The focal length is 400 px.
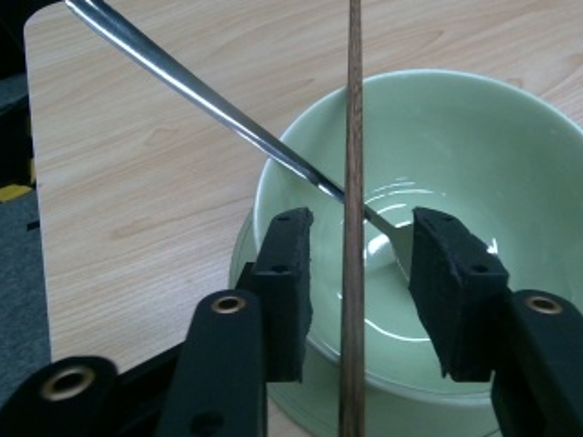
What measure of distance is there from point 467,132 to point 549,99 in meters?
0.11

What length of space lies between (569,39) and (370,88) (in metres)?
0.19

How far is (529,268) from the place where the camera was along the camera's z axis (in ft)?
0.51

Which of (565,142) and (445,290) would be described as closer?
(445,290)

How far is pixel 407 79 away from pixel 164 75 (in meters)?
0.09

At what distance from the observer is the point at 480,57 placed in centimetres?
24.9

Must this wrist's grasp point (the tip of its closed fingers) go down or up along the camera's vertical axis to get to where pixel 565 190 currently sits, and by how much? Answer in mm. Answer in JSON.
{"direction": "up", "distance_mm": 18}

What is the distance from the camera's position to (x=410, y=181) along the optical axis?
18.3cm

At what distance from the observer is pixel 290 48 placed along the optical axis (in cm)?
27.4

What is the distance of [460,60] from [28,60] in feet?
1.00

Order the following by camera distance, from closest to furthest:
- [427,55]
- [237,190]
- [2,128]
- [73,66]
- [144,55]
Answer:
1. [144,55]
2. [237,190]
3. [427,55]
4. [73,66]
5. [2,128]

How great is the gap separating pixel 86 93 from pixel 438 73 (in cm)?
23.4

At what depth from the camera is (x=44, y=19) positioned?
1.064ft

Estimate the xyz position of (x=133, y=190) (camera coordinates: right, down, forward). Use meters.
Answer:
(-0.089, -0.016, 0.232)

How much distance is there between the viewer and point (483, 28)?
26.1cm

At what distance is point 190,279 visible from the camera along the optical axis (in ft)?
0.66

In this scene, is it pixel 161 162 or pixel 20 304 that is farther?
pixel 20 304

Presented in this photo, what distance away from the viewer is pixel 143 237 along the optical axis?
0.22 meters

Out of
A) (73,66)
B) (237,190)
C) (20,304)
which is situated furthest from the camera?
(20,304)

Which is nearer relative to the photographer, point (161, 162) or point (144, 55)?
point (144, 55)

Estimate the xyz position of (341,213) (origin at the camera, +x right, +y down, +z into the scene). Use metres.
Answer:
(0.023, -0.002, 0.181)

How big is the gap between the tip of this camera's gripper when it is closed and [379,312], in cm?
6.9

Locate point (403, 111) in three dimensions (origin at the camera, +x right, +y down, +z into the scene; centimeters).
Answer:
(4.7, -4.5, 16.3)

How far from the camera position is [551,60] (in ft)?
0.79

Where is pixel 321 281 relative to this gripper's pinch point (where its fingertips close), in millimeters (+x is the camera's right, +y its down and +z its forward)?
(-5, 20, 59)

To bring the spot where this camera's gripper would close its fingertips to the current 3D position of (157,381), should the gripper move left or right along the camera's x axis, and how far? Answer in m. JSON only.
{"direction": "left", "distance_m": 0.041}

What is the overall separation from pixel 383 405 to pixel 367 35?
23.5 cm
